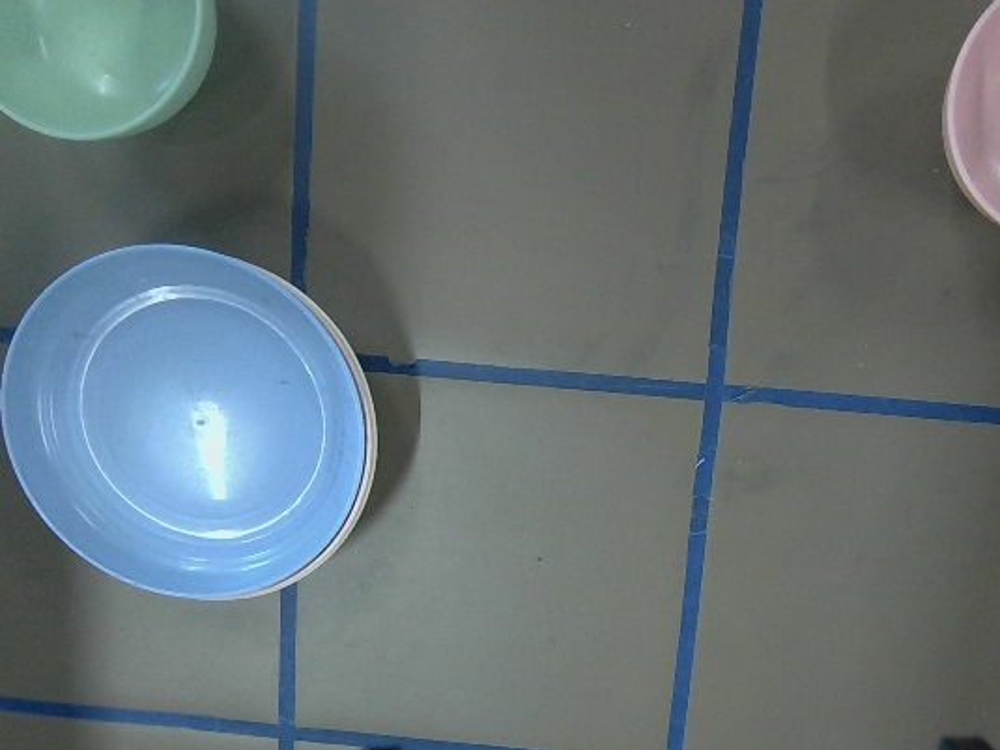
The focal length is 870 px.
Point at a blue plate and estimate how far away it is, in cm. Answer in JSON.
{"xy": [184, 416], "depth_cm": 52.0}
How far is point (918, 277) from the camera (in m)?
0.491
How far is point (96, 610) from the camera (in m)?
0.550
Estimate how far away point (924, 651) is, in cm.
52.4
